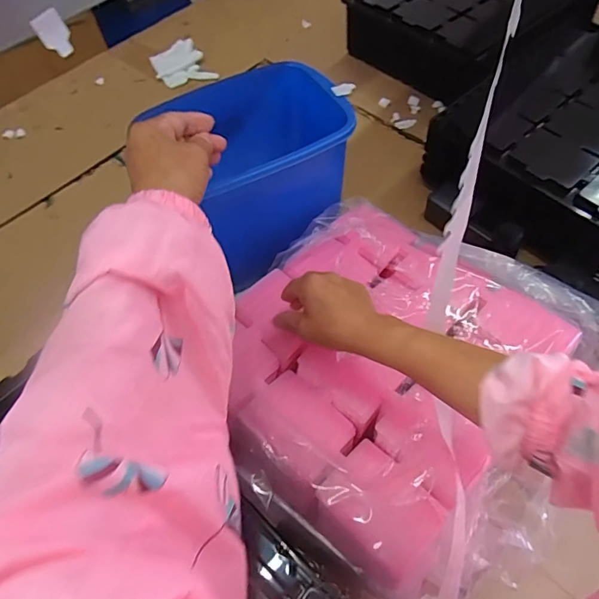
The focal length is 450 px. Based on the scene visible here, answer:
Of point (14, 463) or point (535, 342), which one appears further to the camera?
point (535, 342)

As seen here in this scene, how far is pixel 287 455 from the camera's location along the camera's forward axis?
0.42m

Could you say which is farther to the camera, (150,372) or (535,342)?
(535,342)

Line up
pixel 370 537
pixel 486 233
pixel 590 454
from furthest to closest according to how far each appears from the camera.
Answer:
pixel 486 233 → pixel 370 537 → pixel 590 454

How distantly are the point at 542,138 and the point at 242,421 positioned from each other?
56.3 cm

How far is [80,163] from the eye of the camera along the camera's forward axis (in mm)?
891

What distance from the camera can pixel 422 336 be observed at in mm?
373

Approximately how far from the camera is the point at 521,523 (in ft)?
1.54

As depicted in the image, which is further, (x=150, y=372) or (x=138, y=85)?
(x=138, y=85)

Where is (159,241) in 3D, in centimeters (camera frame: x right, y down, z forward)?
(-8.2, -3.4, 26.8)

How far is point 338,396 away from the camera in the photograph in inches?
17.87

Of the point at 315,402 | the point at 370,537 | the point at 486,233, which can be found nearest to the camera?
the point at 370,537

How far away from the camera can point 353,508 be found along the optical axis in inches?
15.56

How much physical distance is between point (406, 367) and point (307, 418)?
11.9cm

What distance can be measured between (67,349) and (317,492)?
0.881 feet

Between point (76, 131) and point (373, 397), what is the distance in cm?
84.6

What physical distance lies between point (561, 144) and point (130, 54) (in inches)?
37.10

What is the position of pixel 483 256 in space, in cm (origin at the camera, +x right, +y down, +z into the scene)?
(23.4, -5.5, 57.8)

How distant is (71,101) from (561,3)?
3.232ft

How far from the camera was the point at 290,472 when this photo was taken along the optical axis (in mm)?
418

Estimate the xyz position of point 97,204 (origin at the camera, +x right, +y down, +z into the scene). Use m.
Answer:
(-0.360, -0.169, 0.811)

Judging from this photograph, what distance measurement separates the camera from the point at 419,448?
41.8 cm

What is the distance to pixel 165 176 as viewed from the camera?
31.3 cm
